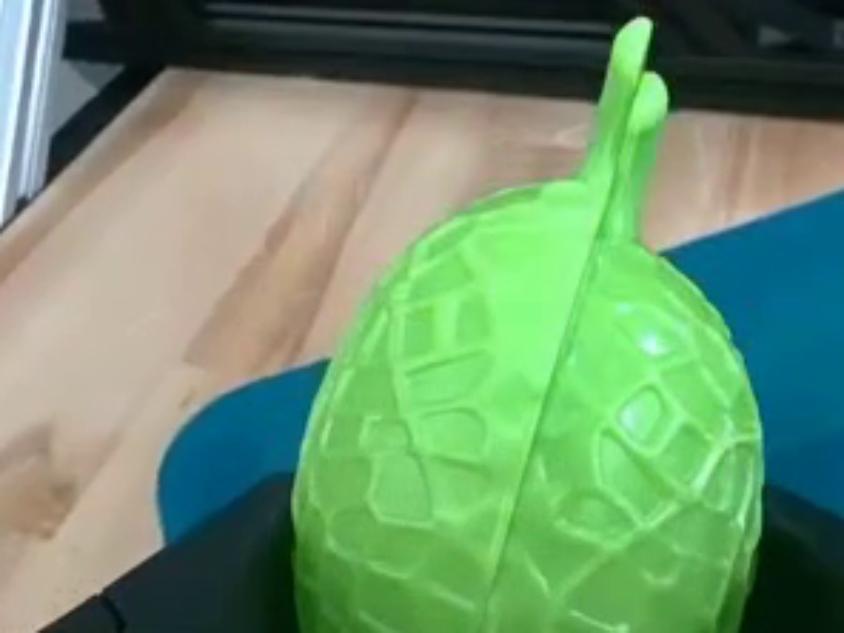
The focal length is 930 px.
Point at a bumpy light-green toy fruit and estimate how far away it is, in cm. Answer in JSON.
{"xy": [537, 503], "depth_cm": 7.8}
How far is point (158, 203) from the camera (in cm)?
31.9
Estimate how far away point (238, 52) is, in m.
0.37
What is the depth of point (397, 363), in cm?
8.7
